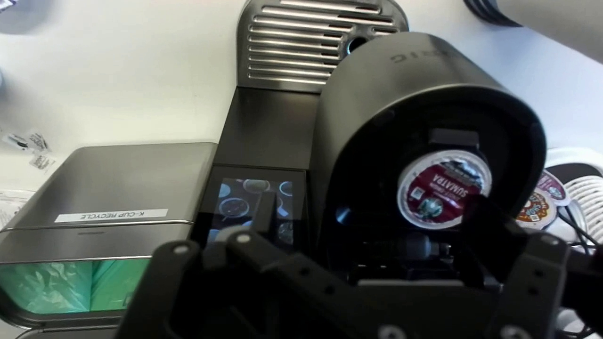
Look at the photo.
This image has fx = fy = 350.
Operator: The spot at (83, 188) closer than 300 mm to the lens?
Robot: No.
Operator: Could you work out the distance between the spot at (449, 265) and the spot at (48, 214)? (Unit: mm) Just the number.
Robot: 411
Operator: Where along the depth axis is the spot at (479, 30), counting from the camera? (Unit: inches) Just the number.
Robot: 16.9
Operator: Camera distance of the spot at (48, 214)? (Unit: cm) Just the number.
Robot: 38.4
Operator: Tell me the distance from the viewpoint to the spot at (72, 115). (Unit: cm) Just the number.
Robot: 47.4
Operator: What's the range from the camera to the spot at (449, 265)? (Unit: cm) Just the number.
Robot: 20.4
